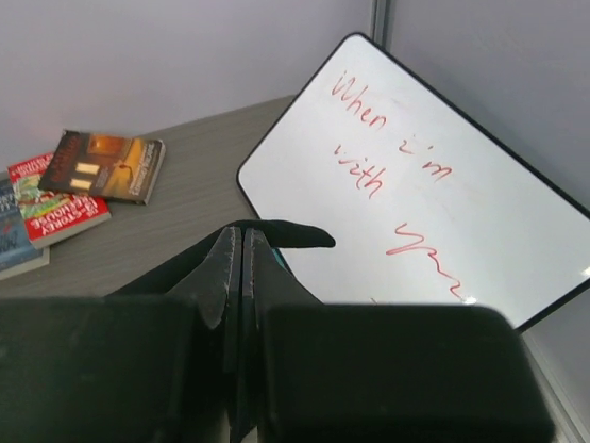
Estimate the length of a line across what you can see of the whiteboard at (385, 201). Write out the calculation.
True span ≈ 41.0 cm
Opposite edges: (280, 118), (533, 319)
Span in the image = √((533 - 280)² + (319 - 118)²) = 323 px
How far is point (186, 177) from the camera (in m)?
0.744
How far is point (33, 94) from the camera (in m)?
0.713
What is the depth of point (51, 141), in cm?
79.7
